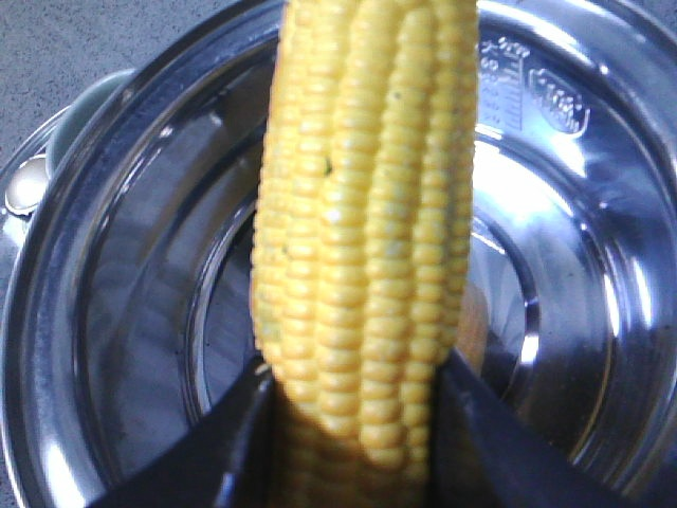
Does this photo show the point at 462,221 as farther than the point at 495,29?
No

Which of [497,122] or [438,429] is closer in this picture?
[438,429]

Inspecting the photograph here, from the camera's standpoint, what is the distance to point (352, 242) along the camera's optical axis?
0.090m

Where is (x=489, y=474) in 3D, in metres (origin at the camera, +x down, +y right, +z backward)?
(0.031, 0.019, -0.069)

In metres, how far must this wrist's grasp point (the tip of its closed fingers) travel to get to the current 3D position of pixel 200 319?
0.146

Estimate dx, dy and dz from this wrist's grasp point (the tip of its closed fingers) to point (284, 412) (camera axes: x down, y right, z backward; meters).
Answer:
(-0.001, -0.011, 0.022)

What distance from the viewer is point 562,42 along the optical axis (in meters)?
0.169

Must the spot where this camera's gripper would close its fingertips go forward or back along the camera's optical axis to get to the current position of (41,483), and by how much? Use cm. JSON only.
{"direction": "forward", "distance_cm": 4.0}

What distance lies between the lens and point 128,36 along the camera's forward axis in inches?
17.59

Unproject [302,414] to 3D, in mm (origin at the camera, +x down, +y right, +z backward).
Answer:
(30, -7, -92)

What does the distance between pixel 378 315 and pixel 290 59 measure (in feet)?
0.165

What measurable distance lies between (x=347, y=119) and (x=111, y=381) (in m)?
0.155

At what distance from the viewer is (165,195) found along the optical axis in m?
0.223

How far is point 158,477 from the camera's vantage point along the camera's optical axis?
70mm

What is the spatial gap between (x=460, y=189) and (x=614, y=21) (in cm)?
10.5

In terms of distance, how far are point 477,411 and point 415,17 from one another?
0.068 m

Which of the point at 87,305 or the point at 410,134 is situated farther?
the point at 87,305

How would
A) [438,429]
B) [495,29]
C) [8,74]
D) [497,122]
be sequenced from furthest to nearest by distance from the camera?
[8,74] > [497,122] > [495,29] > [438,429]

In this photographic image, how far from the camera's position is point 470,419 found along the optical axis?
0.083 metres

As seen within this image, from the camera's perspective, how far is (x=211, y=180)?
235 mm

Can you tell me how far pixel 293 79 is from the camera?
9.6 cm

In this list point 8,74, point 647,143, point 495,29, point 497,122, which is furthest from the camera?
point 8,74

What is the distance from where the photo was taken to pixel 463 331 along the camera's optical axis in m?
0.208

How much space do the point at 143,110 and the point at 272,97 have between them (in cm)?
12.5

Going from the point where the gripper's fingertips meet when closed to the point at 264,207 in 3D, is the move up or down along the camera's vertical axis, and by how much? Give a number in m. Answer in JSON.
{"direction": "up", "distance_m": 0.039}

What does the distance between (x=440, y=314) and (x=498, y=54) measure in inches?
5.14

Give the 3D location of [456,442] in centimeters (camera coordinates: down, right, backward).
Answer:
(2.9, 1.7, -7.7)
